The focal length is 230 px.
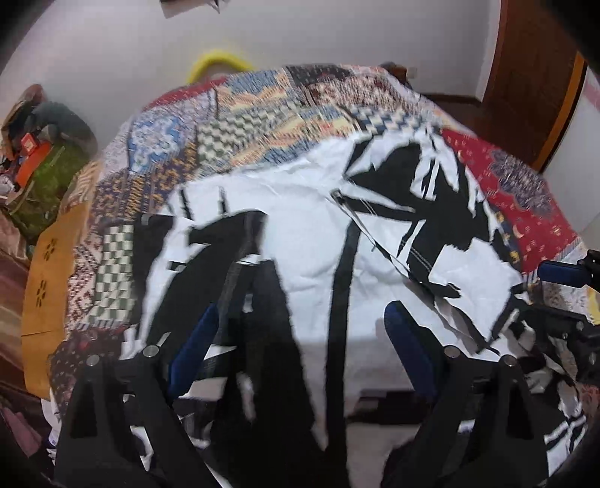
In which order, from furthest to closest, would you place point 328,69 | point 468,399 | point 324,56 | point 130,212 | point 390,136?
point 324,56
point 328,69
point 130,212
point 390,136
point 468,399

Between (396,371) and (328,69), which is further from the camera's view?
(328,69)

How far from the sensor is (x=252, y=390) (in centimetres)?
11.8

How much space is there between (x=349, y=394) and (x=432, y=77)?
78.94 inches

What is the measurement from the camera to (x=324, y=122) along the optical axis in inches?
10.58

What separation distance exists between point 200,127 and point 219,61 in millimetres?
933

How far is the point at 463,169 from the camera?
0.174m

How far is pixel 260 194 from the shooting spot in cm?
19.3

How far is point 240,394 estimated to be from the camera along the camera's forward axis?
0.117m

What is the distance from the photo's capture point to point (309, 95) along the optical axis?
1.319 ft

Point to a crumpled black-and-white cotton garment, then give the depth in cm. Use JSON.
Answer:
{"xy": [300, 232], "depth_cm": 16.7}

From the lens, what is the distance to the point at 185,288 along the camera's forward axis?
163 millimetres

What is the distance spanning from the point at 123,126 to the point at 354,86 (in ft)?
1.915

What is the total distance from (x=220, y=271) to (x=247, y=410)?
0.099m

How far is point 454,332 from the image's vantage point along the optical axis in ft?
0.392

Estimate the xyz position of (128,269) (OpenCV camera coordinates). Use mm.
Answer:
(-264, 41, 280)

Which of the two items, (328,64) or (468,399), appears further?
(328,64)

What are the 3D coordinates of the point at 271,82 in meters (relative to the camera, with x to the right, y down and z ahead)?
(-0.068, -0.365, 0.433)
